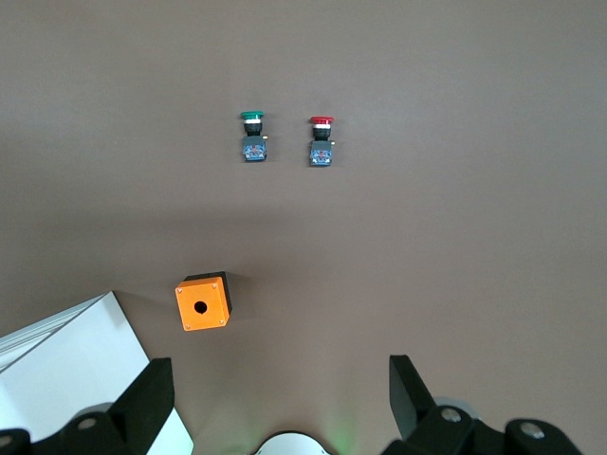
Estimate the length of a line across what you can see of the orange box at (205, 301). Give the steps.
Physical span ≈ 8.4 cm
Edges: (178, 305), (229, 298)
Span in the image = √((229 - 178)² + (305 - 298)²) = 51 px
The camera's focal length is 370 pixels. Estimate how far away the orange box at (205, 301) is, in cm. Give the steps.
Distance from the camera = focal length × physical span / span in the image = 370 × 8.4 / 51 = 60.9 cm
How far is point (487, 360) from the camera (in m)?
0.703
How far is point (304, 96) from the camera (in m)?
0.604
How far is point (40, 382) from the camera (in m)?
0.447
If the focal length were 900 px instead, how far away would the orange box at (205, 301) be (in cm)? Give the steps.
Distance from the camera = focal length × physical span / span in the image = 900 × 8.4 / 51 = 148.2 cm
